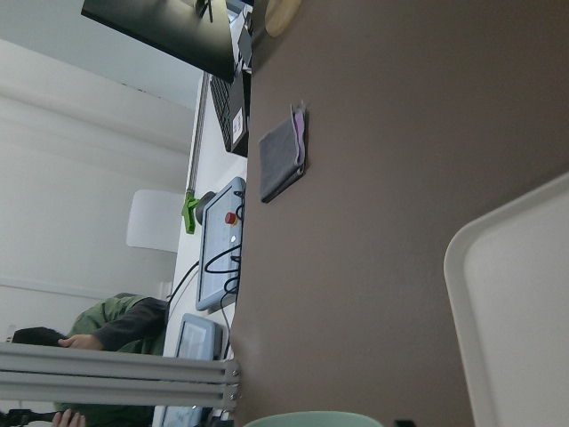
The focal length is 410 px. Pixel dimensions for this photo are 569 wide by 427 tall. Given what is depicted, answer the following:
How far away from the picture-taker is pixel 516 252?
31.7cm

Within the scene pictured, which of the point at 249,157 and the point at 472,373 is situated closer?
the point at 472,373

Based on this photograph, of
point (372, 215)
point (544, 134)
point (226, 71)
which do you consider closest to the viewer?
point (544, 134)

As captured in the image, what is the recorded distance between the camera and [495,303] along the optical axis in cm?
32.2

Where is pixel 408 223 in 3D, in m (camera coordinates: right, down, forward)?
(0.125, 0.008, 0.420)

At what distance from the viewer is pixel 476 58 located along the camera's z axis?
39.6 cm

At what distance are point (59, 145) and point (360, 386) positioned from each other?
244.3 cm

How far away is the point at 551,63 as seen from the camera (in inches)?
12.98

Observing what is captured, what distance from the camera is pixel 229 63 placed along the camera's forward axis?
0.933m

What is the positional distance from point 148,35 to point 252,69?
0.740 ft

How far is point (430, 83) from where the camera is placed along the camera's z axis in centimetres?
44.2

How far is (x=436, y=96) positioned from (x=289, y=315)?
1.081 ft

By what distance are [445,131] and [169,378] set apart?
0.478 m

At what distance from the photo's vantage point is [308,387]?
1.613 feet

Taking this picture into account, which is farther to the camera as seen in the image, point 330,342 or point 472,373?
point 330,342

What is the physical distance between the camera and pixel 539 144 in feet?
1.063

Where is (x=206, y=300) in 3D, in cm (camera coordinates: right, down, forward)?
(-19.3, 20.8, 102.3)

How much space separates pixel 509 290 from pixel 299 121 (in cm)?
42.7

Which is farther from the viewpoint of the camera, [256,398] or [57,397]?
[256,398]

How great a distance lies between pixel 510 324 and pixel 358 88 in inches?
14.06

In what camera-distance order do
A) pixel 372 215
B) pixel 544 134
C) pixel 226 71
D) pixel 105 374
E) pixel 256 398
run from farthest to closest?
pixel 226 71
pixel 256 398
pixel 105 374
pixel 372 215
pixel 544 134

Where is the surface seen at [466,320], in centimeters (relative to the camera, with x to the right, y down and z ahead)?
(14.7, 8.5, 33.6)

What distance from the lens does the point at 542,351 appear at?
0.285m
